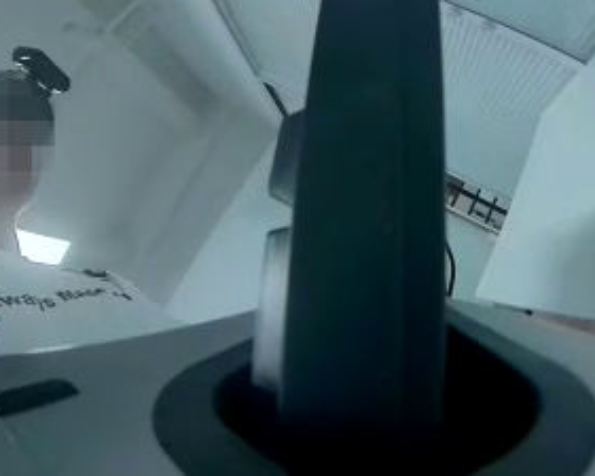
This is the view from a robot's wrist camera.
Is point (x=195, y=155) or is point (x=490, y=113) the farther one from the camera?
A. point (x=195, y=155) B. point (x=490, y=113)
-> A
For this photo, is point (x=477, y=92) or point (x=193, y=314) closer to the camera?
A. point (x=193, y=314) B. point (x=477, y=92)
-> B
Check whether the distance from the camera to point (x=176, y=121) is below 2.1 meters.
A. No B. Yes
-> A
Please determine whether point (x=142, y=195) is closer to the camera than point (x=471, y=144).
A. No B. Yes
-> A
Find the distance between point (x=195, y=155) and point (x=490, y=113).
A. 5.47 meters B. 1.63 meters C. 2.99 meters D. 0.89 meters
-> C
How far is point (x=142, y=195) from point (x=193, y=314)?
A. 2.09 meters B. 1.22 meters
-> B
